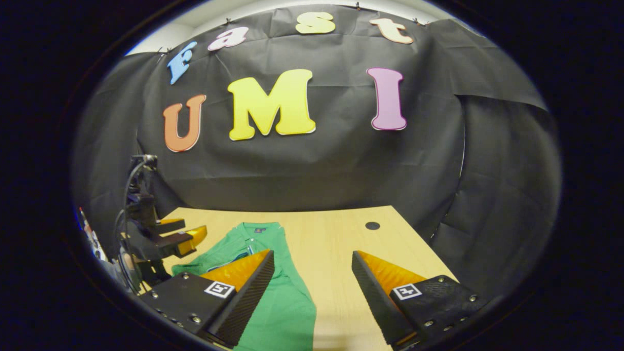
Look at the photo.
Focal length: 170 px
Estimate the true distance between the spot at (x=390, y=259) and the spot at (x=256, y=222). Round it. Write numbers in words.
forty-nine centimetres
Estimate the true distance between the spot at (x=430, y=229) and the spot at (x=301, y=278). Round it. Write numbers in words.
seventy-seven centimetres
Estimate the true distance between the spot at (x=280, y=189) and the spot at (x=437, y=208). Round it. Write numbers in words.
seventy-seven centimetres
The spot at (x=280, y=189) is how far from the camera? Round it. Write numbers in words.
sixty-five centimetres
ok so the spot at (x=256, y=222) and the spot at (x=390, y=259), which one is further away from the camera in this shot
the spot at (x=256, y=222)
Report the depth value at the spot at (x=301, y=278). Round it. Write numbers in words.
thirty-three centimetres
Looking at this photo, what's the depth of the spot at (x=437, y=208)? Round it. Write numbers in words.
sixty-four centimetres
